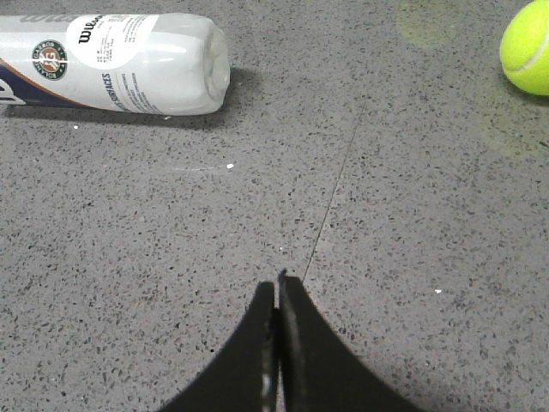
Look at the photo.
**Question:** depth of the spot at (49, 182)
**Answer:** 312mm.

**Question:** Measure the spot at (224, 185) to the spot at (428, 393), straight line.
**Answer:** 171mm.

**Question:** Checking: how far is the spot at (125, 269) from my camera right now?
**Answer:** 257mm.

**Question:** Which has the lower depth value, the spot at (8, 387) or the spot at (428, 393)?
**Answer:** The spot at (428, 393).

**Question:** depth from camera for the spot at (71, 286)
**Answer:** 255mm.

**Question:** How far off is the spot at (57, 143) from whoever took this picture?
**Answer:** 338mm.

**Question:** Roughly how far is the spot at (57, 143) from the spot at (125, 269) in the actual scene?
**Answer:** 145mm.

**Question:** How far into the scene is the spot at (224, 185), counting from the camera?
**Answer:** 286mm.

